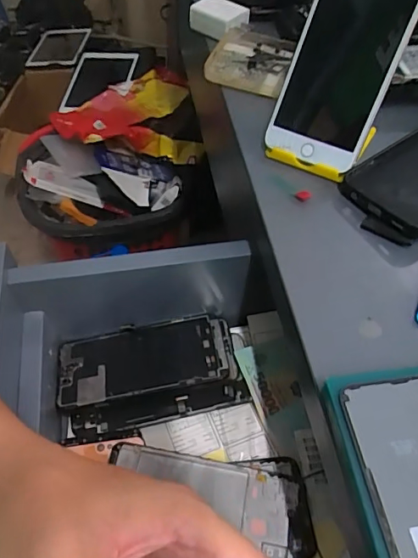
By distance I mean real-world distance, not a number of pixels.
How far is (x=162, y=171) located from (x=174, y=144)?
0.057m

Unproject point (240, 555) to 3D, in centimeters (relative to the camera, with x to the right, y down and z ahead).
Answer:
(1.3, 11.6, 19.8)

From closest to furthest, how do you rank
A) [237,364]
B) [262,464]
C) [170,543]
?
1. [170,543]
2. [262,464]
3. [237,364]

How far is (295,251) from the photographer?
35.5cm

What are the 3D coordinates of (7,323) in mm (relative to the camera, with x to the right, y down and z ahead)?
(-175, 38, 410)

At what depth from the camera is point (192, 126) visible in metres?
0.947

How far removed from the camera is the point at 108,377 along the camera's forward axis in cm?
43.2

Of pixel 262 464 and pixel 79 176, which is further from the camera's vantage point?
pixel 79 176

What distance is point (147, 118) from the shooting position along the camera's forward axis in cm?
91.9

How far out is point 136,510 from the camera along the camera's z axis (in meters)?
0.191

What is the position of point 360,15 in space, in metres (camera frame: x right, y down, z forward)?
(0.109, -0.189, 0.357)

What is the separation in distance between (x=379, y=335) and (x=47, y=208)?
751mm

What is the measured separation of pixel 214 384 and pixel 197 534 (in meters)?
0.224

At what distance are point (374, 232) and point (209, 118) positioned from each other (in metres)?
0.657

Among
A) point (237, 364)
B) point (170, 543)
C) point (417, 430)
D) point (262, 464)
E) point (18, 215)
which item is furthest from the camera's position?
point (18, 215)

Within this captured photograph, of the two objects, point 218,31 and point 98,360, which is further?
point 218,31

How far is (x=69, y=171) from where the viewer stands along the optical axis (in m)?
0.880

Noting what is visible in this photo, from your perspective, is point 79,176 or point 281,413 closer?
point 281,413

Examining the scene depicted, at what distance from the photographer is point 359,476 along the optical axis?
0.773 ft

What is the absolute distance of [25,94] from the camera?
1472 millimetres

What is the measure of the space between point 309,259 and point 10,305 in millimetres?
251

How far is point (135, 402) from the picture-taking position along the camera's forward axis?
1.364ft

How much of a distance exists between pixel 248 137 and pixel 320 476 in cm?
28.6
